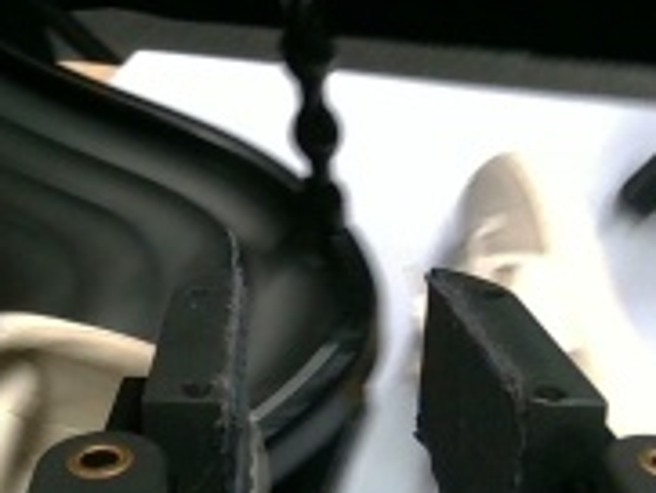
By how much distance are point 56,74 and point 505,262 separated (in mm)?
183

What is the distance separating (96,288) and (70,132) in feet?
0.208

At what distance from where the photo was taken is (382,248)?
420 mm

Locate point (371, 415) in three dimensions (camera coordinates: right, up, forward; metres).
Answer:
(0.018, -0.073, 0.342)

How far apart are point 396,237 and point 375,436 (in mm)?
126

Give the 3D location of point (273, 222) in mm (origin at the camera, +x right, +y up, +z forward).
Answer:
(-20, 8, 275)

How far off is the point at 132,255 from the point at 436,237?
8.00 inches

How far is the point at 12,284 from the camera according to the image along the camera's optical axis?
0.248 m

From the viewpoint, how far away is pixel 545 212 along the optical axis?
32.4cm

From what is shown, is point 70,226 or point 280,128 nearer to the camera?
point 70,226

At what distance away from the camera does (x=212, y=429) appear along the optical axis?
0.076 m

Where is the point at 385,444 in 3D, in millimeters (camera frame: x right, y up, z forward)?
(24, -83, 331)

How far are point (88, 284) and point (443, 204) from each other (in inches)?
9.37

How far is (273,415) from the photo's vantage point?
22.1 cm

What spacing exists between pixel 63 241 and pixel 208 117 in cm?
27.1

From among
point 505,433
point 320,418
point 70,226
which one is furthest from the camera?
point 70,226

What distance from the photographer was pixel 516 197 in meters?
0.336

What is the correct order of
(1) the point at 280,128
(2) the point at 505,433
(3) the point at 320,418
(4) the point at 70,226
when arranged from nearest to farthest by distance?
(2) the point at 505,433 < (3) the point at 320,418 < (4) the point at 70,226 < (1) the point at 280,128

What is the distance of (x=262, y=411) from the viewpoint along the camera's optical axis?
0.728ft

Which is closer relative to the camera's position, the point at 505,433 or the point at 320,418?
the point at 505,433

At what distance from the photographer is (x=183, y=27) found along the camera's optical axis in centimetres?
160.7

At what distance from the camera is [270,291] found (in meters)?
0.262
